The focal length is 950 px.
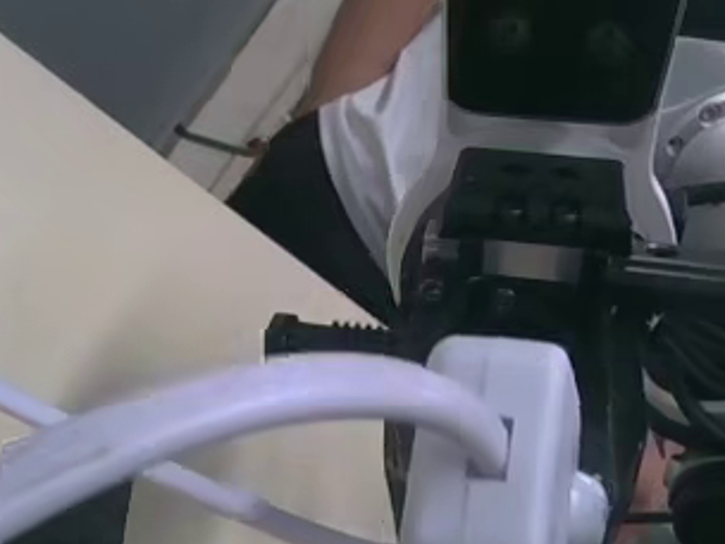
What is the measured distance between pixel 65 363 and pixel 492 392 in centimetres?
30.5

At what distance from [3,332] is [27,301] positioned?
3.3 cm

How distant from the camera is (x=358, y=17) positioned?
78.2 cm

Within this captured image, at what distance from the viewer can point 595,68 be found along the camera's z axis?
0.565 feet

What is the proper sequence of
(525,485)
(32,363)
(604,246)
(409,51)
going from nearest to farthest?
1. (525,485)
2. (604,246)
3. (32,363)
4. (409,51)

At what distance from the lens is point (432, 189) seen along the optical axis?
7.97 inches

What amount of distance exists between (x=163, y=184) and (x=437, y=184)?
46.8 cm

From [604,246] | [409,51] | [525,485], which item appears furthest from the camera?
[409,51]

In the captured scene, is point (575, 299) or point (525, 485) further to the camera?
point (575, 299)

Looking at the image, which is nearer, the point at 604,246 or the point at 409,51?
the point at 604,246

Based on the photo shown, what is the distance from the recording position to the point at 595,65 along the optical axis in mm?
172

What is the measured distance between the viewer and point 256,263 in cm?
65.7

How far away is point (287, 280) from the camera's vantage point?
0.682 meters

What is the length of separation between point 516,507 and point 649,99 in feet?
0.362

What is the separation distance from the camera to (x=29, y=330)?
1.207 ft

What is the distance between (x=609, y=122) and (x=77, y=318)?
27.9 centimetres

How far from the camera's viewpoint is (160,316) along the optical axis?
45.1cm

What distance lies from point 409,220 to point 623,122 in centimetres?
5.2

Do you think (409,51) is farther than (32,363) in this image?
Yes

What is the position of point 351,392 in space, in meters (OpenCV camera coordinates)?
(-0.001, 0.010, 0.074)

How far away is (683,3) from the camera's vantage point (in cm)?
15.8

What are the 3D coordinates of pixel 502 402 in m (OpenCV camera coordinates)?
(0.014, 0.013, 0.092)

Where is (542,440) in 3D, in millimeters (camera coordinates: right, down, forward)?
(17, 16, 90)
